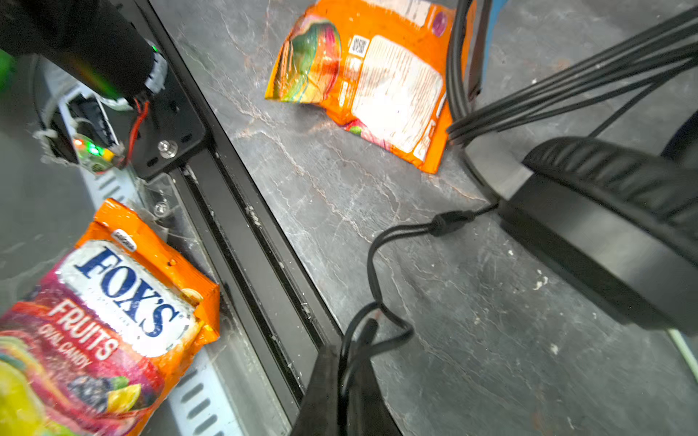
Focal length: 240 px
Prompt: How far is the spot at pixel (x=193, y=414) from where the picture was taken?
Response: Close to 17.2 cm.

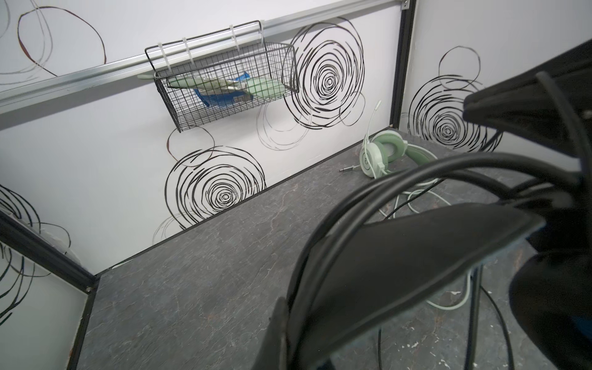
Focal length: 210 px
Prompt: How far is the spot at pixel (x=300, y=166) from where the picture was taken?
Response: Close to 79.5 cm.

